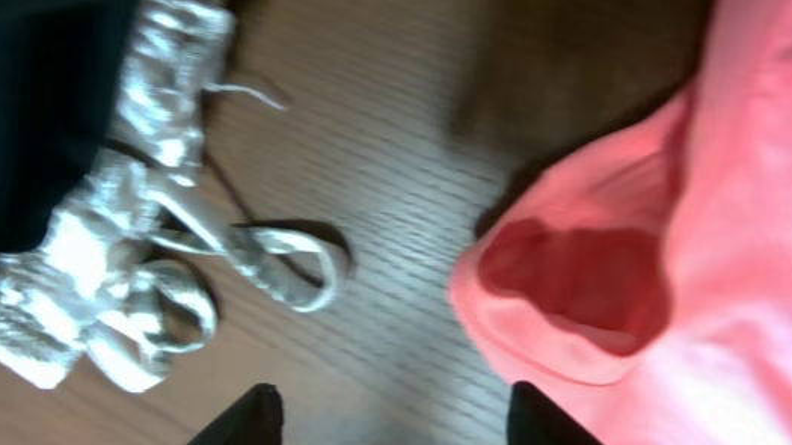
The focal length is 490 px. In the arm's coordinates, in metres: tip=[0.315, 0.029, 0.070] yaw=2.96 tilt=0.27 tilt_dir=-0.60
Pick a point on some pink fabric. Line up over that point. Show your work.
Pink fabric: at (656, 288)
Spot straight below the gripper: (440, 254)
Offset right in the picture ≈ 0.069 m
Offset up in the picture ≈ -0.003 m
Picture right, in the arm's axes = (cos(yaw), sin(yaw)) = (cos(2.96), sin(2.96)) = (-0.984, 0.181)
Picture up, in the arm's axes = (-sin(yaw), cos(yaw)) = (-0.181, -0.984)
Move = offset right × picture right + offset up × picture up = 0.069 × (-0.984, 0.181) + (-0.003) × (-0.181, -0.984) = (-0.067, 0.015) m
Goal = tip + move = (0.315, 0.029) + (-0.067, 0.015) = (0.248, 0.044) m
Length of the move = √((-0.067)² + 0.015²) = 0.069 m
Lined up to begin with (within 0.02 m)? 0.069 ≥ 0.02, so no
